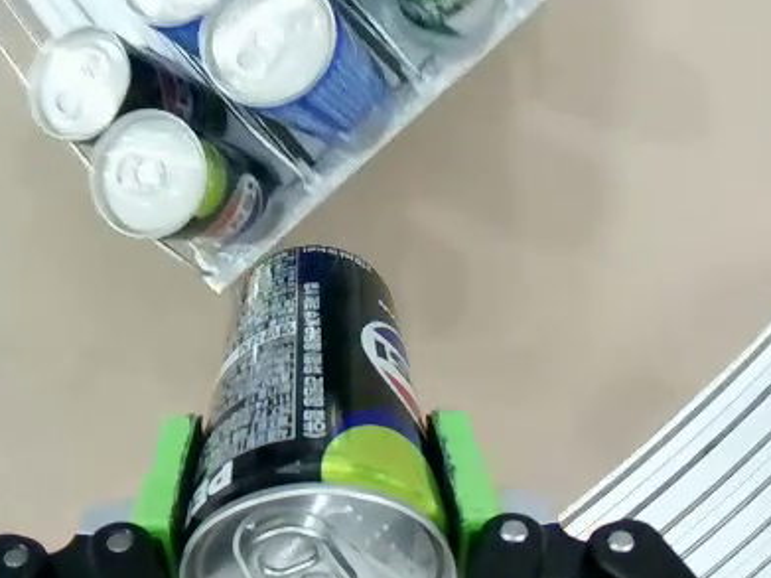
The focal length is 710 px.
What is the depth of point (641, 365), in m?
0.347
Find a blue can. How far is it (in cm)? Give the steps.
Location: (282, 54)
Opposite edges: (244, 106), (336, 14)
Size in the image = √((336 − 244)² + (106 − 14)²) = 130 px
Real size ≈ 4.7 cm
Distance = focal length × real size ÷ size in the image = 710 × 4.7 ÷ 130 = 25.7 cm
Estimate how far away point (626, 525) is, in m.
0.101
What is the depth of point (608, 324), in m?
0.352
